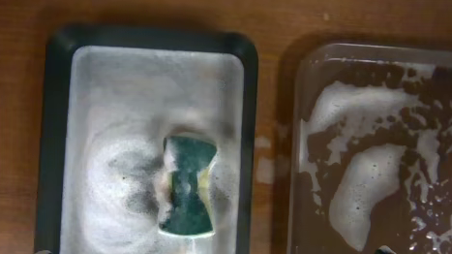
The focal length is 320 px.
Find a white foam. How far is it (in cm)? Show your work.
Pixel: (369, 182)
Endpoints: (340, 233), (392, 144)
Size in the image = √((392 − 340)² + (233 − 144)²) = 103 px
Actual size ≈ 10.7 cm
Depth = focal length × actual size ÷ size in the image = 320 × 10.7 ÷ 103 = 33.2 cm
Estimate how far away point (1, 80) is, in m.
0.31
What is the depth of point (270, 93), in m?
0.32
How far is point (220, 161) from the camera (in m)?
0.32
